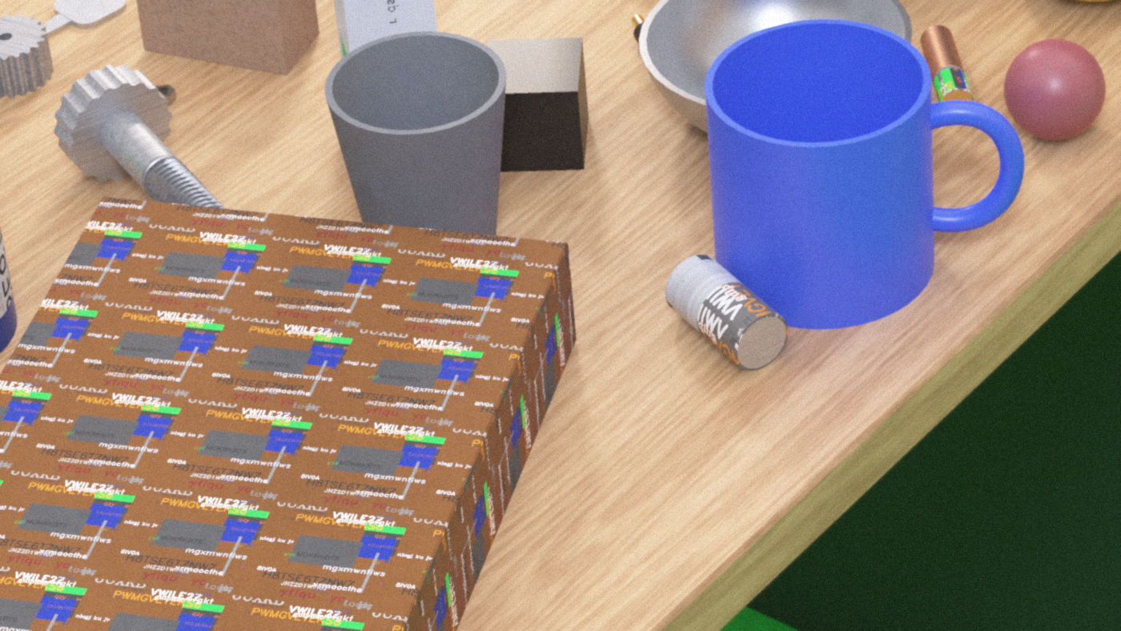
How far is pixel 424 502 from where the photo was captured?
4.936 feet

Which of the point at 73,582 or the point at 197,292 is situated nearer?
the point at 73,582

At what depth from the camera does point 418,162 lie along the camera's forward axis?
164.4 centimetres

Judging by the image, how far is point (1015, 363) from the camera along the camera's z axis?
2268mm

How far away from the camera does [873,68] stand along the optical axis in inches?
65.72

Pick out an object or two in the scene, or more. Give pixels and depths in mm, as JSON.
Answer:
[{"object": "cup", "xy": [422, 130], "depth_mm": 1635}, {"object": "ball", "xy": [1054, 89], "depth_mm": 1714}]

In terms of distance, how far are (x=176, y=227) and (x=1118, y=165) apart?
15.60 inches

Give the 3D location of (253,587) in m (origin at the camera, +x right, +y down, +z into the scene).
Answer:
(-0.110, 0.097, 1.474)

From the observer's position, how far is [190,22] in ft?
5.99

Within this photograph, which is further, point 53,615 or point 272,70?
point 272,70

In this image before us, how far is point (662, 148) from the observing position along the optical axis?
1.76 m

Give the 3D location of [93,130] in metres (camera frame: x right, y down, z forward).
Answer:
(-0.198, -0.079, 1.746)

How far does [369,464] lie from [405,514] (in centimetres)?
3.3

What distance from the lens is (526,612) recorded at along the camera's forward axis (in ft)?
5.01

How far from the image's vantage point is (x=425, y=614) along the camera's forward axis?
4.849 ft

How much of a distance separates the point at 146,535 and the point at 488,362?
154mm

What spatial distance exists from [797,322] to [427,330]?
0.525 ft
